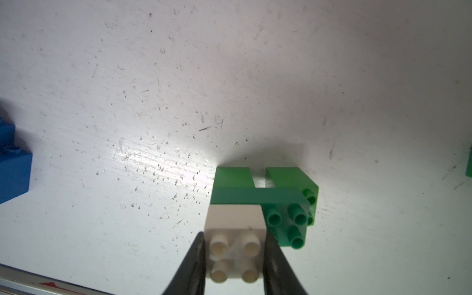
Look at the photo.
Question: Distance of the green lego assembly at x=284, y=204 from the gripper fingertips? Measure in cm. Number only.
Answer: 3.7

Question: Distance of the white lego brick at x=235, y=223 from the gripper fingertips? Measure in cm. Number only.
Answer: 2.0

